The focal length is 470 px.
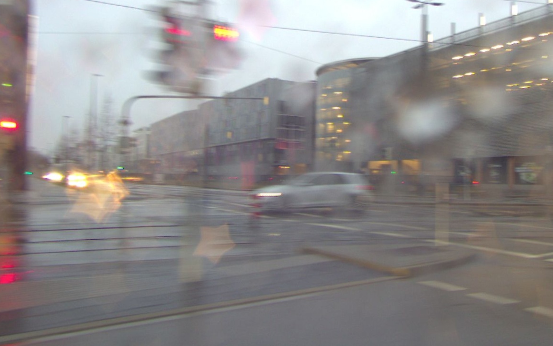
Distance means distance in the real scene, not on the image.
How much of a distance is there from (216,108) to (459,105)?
71.8 m

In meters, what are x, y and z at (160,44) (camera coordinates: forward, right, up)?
(5.76, -1.38, 1.49)

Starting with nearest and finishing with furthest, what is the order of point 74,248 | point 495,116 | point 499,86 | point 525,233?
point 74,248, point 525,233, point 495,116, point 499,86

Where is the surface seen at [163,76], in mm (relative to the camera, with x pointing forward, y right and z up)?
(5880, -1384, 1140)

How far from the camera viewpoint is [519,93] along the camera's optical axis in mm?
61519

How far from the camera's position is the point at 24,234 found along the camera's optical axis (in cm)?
1000

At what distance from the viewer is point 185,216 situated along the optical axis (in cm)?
591

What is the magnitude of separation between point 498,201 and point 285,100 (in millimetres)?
15063

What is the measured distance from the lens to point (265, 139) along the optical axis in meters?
12.0

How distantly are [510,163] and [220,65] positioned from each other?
217 ft

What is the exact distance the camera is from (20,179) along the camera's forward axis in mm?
29612

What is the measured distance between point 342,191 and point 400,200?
5879 mm

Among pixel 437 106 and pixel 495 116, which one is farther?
pixel 437 106

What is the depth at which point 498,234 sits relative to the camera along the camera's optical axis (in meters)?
10.4

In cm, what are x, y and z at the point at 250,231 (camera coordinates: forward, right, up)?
(1188, -63, -142)

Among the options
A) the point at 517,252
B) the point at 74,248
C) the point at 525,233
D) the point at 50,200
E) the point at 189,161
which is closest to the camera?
the point at 189,161

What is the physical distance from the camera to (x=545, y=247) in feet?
27.2

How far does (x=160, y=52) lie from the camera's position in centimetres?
584

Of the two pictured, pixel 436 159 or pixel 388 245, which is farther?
pixel 436 159

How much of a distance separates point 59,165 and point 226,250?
64.3 meters

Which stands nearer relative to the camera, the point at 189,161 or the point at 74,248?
the point at 189,161

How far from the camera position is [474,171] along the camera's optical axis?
68681 mm

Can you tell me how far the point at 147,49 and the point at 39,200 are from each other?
1564 cm
